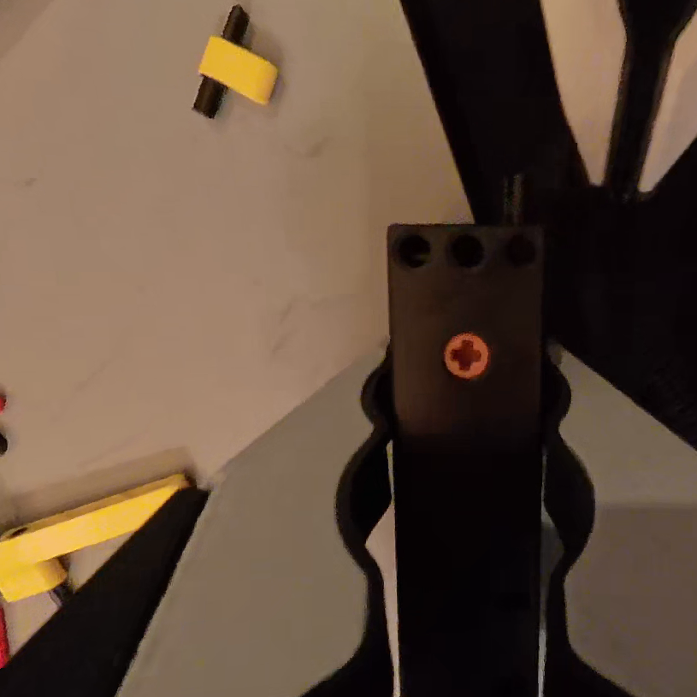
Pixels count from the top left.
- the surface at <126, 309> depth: 0.18 metres
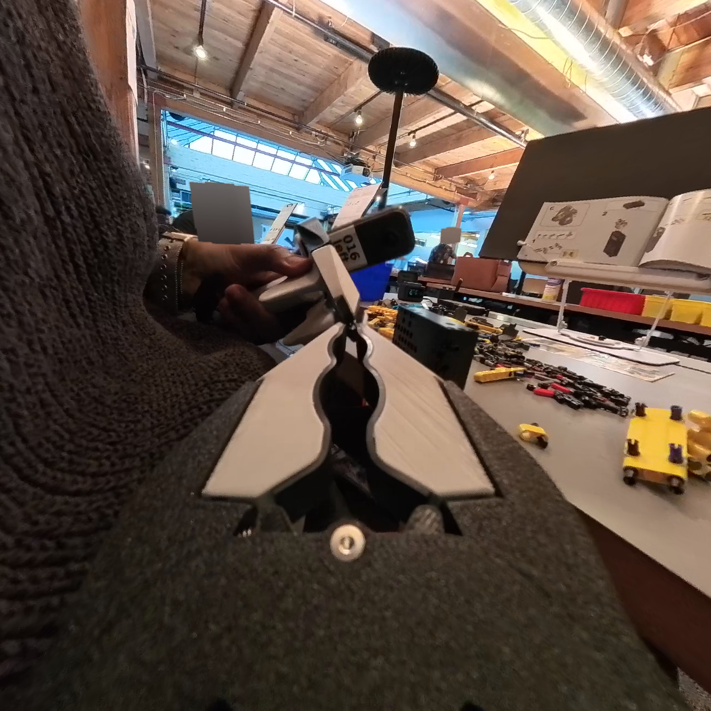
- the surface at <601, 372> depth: 0.38 metres
